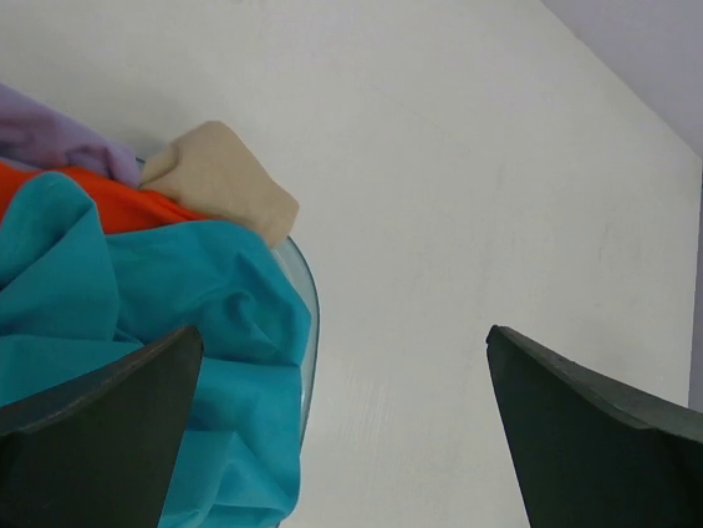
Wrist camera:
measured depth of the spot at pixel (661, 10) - 63 cm.
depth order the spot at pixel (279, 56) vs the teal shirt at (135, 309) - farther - The spot at pixel (279, 56).
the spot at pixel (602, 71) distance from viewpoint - 69 cm.
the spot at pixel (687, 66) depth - 71 cm.
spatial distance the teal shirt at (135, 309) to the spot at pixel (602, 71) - 71 cm.
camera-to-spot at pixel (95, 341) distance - 19 cm.
